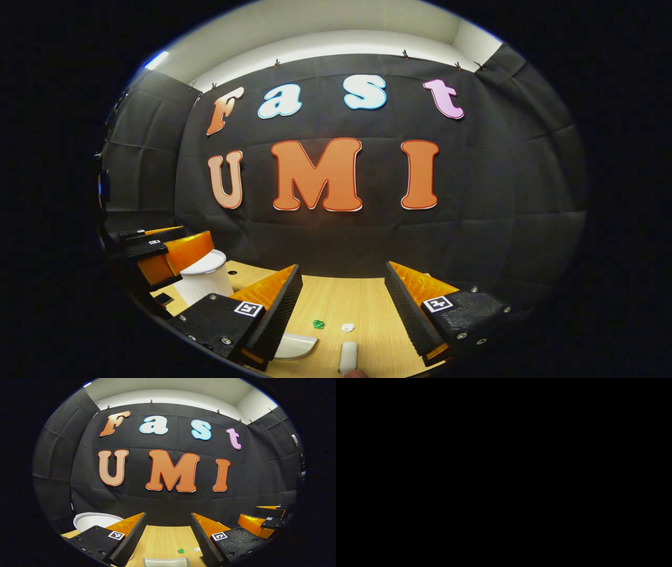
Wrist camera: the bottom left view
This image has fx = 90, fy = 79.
depth difference (the point at (236, 469) farther than the point at (220, 530)): 21.5 inches
real distance the point at (209, 438) to the point at (236, 439): 13.7 inches
the point at (140, 441) observed depth: 22.3 inches
the point at (152, 447) distance to camera: 22.5 inches
estimated depth of the point at (236, 439): 24.8 inches
the point at (209, 438) distance to camera: 23.5 inches
the point at (194, 460) depth from viewpoint: 22.7 inches
